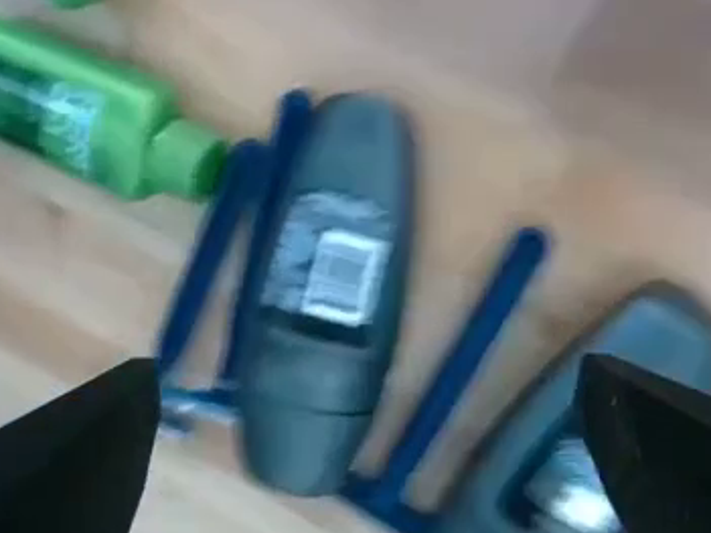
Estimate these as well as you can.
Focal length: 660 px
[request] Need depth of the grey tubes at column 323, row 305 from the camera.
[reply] 0.17 meters
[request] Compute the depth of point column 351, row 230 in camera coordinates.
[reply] 0.17 meters
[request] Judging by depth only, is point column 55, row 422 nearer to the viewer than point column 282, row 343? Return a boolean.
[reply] true
